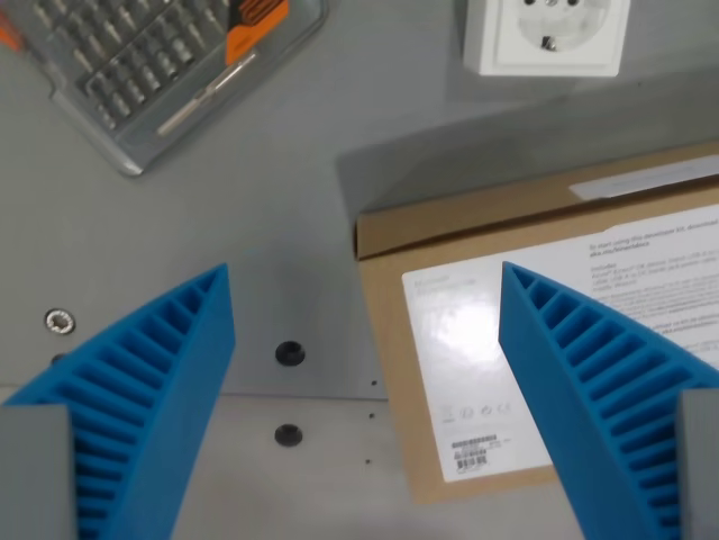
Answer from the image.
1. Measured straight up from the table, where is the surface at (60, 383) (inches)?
10.6
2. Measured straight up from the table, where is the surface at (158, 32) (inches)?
0.7
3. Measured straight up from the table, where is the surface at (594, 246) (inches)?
2.5
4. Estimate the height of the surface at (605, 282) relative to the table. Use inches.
2.5
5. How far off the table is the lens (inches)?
14.0
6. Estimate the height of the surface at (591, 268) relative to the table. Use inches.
2.5
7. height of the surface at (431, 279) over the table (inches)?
2.4
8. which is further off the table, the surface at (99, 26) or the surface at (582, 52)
surface at (582, 52)
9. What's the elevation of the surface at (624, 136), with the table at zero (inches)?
0.0
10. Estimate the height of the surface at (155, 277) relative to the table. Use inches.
0.0
